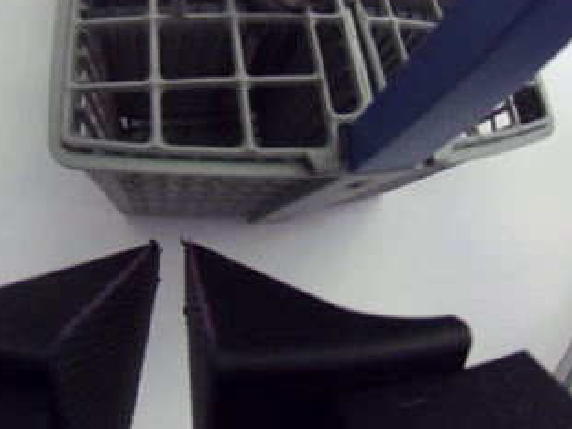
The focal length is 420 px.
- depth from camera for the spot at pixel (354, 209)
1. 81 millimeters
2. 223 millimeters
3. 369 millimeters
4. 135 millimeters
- 2.
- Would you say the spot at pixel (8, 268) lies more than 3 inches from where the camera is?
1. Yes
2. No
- 1.
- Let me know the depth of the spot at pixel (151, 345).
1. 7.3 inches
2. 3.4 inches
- 1.
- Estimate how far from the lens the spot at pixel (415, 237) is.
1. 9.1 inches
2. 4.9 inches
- 1.
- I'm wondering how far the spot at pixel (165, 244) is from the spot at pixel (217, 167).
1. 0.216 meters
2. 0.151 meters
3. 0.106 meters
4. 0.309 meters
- 3.
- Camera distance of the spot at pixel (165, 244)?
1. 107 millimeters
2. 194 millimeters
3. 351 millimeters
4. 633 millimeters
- 2.
